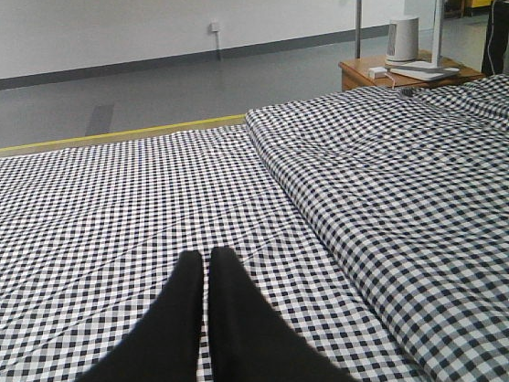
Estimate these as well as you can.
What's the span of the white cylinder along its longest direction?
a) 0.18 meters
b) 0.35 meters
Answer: a
